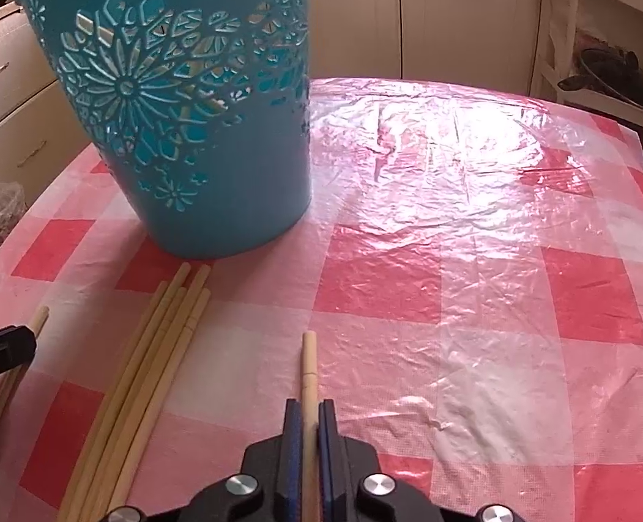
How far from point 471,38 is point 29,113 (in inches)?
53.14

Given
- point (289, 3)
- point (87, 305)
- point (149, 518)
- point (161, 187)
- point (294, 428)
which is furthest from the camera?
point (87, 305)

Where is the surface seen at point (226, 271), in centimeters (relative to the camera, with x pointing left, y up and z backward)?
(4.7, -0.5, -18.2)

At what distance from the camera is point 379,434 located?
0.392 ft

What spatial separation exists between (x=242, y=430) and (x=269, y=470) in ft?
0.154

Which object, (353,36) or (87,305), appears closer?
(87,305)

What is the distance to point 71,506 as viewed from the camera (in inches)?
3.88

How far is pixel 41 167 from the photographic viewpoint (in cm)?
100.8

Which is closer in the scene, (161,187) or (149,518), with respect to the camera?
(149,518)

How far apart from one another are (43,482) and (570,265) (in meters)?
0.270

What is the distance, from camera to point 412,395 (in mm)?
129

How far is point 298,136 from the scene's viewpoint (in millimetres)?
170

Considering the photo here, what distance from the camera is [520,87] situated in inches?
34.65

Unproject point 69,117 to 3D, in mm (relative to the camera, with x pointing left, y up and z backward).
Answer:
(904, 572, -1088)

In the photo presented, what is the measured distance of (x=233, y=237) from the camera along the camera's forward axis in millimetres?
181

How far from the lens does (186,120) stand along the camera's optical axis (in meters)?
0.129

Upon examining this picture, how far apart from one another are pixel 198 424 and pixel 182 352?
3.4 centimetres

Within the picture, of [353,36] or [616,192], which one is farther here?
[353,36]

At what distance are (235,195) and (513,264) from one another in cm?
13.5

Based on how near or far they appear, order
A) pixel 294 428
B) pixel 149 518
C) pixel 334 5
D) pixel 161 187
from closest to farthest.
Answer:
pixel 149 518 < pixel 294 428 < pixel 161 187 < pixel 334 5

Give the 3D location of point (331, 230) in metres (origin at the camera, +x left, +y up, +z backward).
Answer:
(-0.005, 0.016, -0.195)

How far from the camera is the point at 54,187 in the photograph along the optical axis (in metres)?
0.263

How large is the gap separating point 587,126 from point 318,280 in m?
0.302
